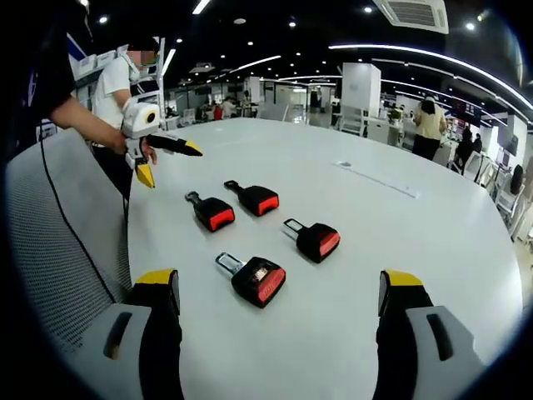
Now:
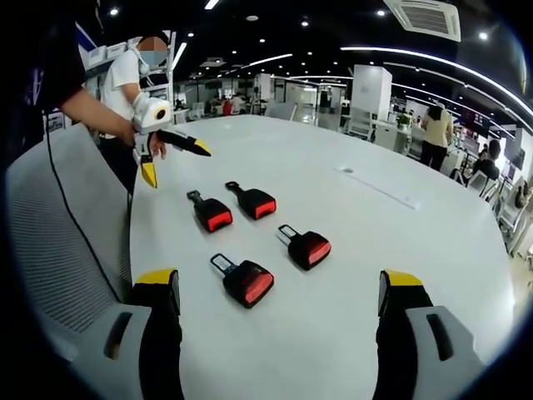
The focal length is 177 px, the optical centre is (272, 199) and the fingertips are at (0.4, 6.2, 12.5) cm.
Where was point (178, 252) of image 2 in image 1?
[179, 254]
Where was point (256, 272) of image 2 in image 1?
[266, 269]
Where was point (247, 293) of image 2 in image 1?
[260, 292]
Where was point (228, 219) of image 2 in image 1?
[230, 217]
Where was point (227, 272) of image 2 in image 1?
[235, 271]
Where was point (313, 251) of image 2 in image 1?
[323, 242]
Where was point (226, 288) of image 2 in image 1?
[235, 288]
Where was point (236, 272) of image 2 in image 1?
[244, 270]
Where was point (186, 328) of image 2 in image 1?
[190, 331]
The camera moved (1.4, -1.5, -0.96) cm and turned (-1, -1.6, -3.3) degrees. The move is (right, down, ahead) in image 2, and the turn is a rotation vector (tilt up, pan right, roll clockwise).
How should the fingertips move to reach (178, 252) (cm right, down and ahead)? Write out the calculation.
In image 1: (179, 254)
Lens distortion: too large to triangulate
Depth ≈ 25.4 cm
Right of the camera ≈ -15.6 cm
Down from the camera ≈ 8.8 cm
Offset = (right, down, depth) − fingertips = (-15.6, 8.8, 25.4) − (0.4, 6.2, 12.5) = (-16.0, 2.6, 12.9) cm
If I closed now, would that point be between the fingertips? no
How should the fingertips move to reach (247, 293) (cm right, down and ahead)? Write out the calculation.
In image 1: (260, 292)
Lens distortion: large, but it mostly cancels out here
With the camera's turn undone = (260, 292) rotated by (1, 1.6, 3.3) degrees = (260, 287)
Shift in x = 260 − 247 = 13 px
Pixels from centre = 260 − 272 = -12 px
Depth = (focal length × move right − pixels from centre × move ahead) / shift = (177 × 1.4 − (-12) × (-0.96)) / 13 = (247.8 − 11.52) / 13 = 236.28 / 13 = 18.2 cm
Right of the camera ≈ -2.8 cm
Down from the camera ≈ 10.9 cm
Offset = (right, down, depth) − fingertips = (-2.8, 10.9, 18.2) − (0.4, 6.2, 12.5) = (-3.2, 4.7, 5.7) cm
If I closed now, would that point be between the fingertips? no
